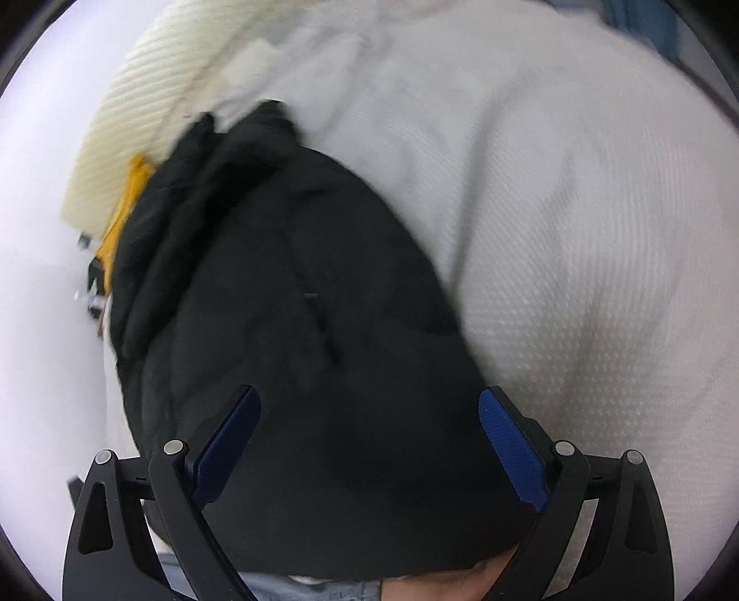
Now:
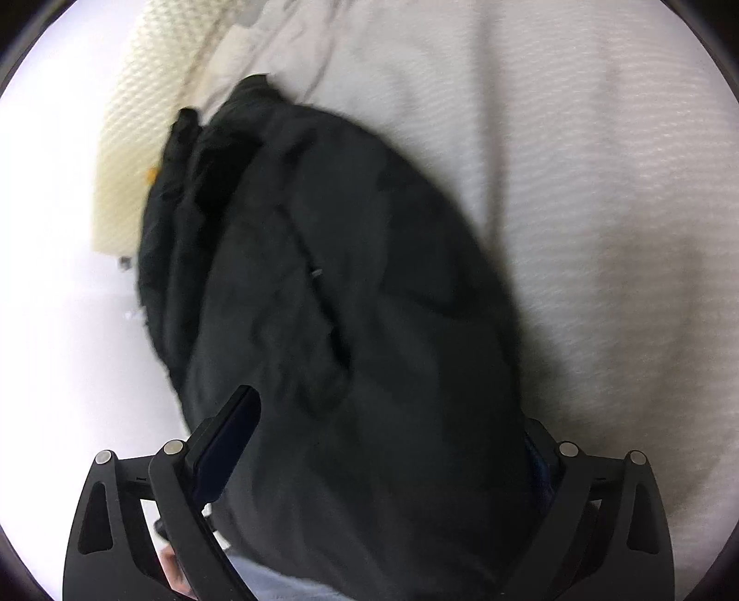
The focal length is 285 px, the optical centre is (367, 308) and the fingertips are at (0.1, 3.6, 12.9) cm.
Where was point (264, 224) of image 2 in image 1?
[262, 244]
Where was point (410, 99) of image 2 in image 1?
[410, 175]
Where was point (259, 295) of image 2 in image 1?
[251, 304]
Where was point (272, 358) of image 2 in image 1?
[260, 359]
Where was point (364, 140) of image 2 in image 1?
[372, 197]
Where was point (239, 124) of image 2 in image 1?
[262, 148]
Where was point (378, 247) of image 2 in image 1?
[374, 286]
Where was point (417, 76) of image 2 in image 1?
[421, 157]
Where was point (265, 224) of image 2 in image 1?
[264, 244]
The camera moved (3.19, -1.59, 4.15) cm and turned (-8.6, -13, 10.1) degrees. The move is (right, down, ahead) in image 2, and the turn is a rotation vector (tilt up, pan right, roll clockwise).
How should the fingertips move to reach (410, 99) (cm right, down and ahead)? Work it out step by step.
Match in image 1: (410, 175)
Lens distortion: too large to triangulate
Estimated depth: about 14.3 cm
Right of the camera: about 2.7 cm
Down from the camera: about -13.2 cm
Offset = (right, down, depth) - fingertips = (2.7, -13.2, 14.3) - (0.1, 3.6, 12.9) = (2.6, -16.8, 1.4) cm
Between the fingers? no
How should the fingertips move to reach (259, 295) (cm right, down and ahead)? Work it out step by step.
Match in image 1: (251, 304)
Lens distortion: small
With the camera's turn undone = (251, 304) rotated by (8.6, 13, -10.1) degrees = (318, 276)
Disparity in x = 318 - 259 = 59 px
Pixels from centre = 318 - 367 = -49 px
Depth = (focal length * move right - pixels from centre * move ahead) / disparity = (285 * 3.19 - (-49) * 4.15) / 59 = (909.15 - (-203.35)) / 59 = 1112.5 / 59 = 18.9 cm
Right of the camera: about -7.6 cm
Down from the camera: about -0.9 cm
Offset = (right, down, depth) - fingertips = (-7.6, -0.9, 18.9) - (0.1, 3.6, 12.9) = (-7.7, -4.5, 6.0) cm
Between the fingers? no
